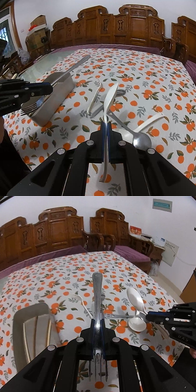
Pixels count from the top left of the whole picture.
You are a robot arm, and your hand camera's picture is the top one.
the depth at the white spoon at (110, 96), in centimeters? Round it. Close to 15cm.
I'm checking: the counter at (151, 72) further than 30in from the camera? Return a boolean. False
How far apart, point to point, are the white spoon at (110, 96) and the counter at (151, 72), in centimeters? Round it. About 32cm apart.
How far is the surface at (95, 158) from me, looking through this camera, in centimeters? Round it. 6cm.
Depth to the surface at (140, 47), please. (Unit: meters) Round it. I'd estimate 0.94m.
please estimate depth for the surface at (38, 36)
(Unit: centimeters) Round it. It's 136cm away.
